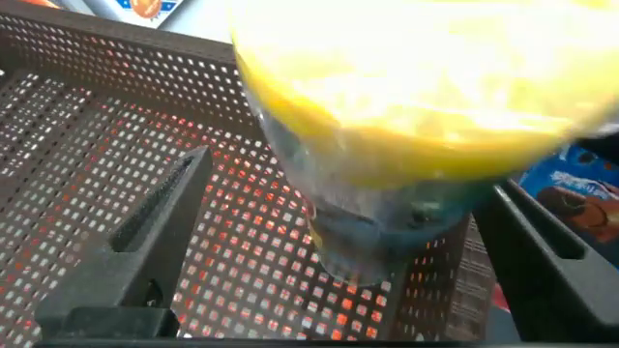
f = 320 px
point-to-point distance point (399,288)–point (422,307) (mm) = 46
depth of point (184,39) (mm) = 268
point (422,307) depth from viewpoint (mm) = 187
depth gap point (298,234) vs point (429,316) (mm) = 87
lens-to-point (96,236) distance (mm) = 280
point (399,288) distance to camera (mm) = 233
